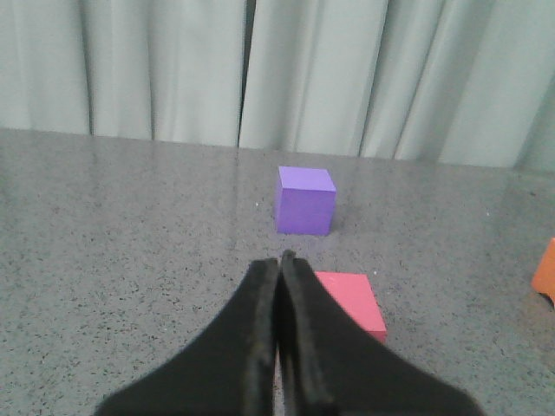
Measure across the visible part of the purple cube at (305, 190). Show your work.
True span ≈ 8.0 cm
Endpoints: (302, 233), (307, 168)
Span in the image = √((307 - 302)² + (233 - 168)²) = 65 px
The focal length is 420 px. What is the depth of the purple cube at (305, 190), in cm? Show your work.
Depth = focal length × true span / span in the image = 420 × 8.0 / 65 = 51.7 cm
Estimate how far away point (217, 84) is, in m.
0.684
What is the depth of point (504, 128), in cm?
74.1
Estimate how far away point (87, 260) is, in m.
0.422
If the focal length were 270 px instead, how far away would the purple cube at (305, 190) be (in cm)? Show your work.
Depth = focal length × true span / span in the image = 270 × 8.0 / 65 = 33.2 cm
